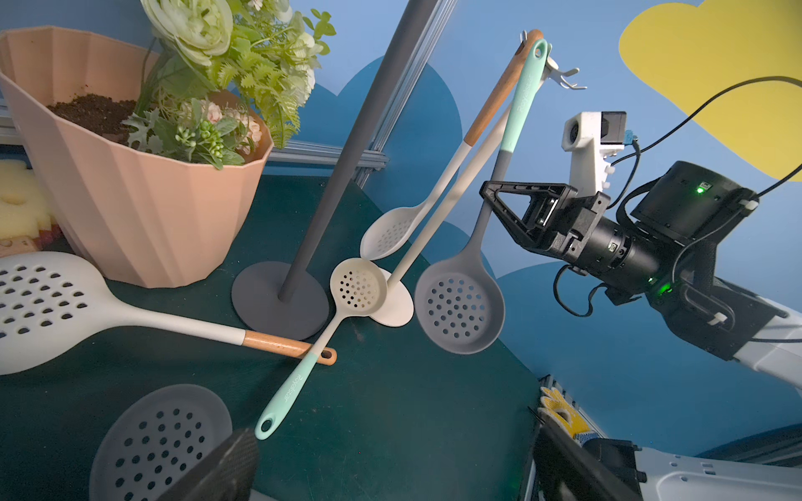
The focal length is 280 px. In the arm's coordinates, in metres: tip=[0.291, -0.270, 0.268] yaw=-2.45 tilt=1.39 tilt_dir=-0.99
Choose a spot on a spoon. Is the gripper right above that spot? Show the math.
Spoon: pixel (486, 113)
Where the gripper would land: below the picture
Error right in the picture ≈ 0.079 m
Error up in the picture ≈ 0.321 m
Picture right, in the arm's axes = (cos(yaw), sin(yaw)) = (cos(-2.45), sin(-2.45)) = (-0.770, -0.638)
Picture up, in the arm's axes = (-sin(yaw), cos(yaw)) = (0.638, -0.770)
Move = error right · picture right + error up · picture up = 0.079 · (-0.770, -0.638) + 0.321 · (0.638, -0.770) = (0.144, -0.298) m
New position = tip + move = (0.291, -0.270) + (0.144, -0.298) = (0.435, -0.568) m
Length of the move = √(0.144² + (-0.298)²) = 0.331 m
Lined up (within 0.02 m)? 0.331 ≥ 0.02, so no
